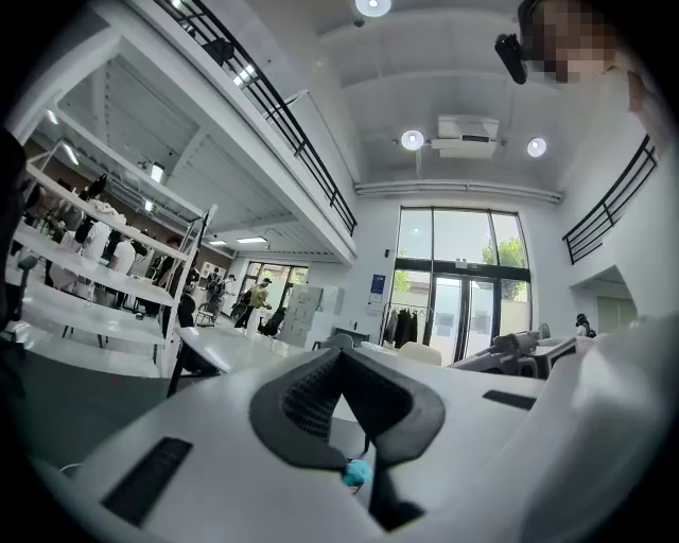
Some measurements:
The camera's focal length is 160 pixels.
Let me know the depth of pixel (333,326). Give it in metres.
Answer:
3.537
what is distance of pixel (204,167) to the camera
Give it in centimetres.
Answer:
186.5
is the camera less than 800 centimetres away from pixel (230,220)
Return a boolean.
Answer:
True
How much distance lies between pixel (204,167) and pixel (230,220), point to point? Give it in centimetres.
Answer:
186.0
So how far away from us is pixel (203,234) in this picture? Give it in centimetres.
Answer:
124.0
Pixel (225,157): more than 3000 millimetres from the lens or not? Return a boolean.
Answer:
False
